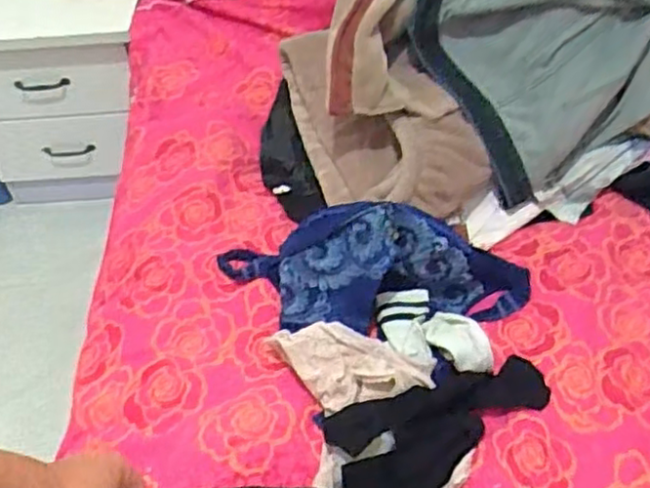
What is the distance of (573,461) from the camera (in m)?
0.729

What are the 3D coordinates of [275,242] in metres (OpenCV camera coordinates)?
(-0.066, -0.002, 0.927)

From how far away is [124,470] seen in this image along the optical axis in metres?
0.560

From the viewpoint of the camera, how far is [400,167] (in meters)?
0.918

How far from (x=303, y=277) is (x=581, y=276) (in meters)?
0.369

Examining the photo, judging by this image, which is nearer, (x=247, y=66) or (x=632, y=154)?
(x=632, y=154)

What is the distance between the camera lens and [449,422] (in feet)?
2.440

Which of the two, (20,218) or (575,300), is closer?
(575,300)

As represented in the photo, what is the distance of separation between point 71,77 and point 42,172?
0.315m

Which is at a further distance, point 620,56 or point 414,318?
point 620,56

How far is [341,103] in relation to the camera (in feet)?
2.965

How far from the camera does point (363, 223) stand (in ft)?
2.711

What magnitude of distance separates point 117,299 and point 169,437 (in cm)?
26.6

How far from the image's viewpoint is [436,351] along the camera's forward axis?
0.805m

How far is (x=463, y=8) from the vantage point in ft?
3.063

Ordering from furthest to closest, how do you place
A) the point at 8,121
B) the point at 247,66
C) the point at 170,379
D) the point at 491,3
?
the point at 8,121 → the point at 247,66 → the point at 491,3 → the point at 170,379

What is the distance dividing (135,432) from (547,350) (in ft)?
1.604

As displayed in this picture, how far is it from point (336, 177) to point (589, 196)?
14.71 inches

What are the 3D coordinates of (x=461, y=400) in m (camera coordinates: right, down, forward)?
(0.148, 0.171, 0.751)

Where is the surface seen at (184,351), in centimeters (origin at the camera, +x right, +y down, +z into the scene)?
(-17.2, 13.2, 84.7)

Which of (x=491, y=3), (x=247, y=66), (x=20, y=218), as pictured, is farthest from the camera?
(x=20, y=218)

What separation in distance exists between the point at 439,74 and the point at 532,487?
21.86 inches

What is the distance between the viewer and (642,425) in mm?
763
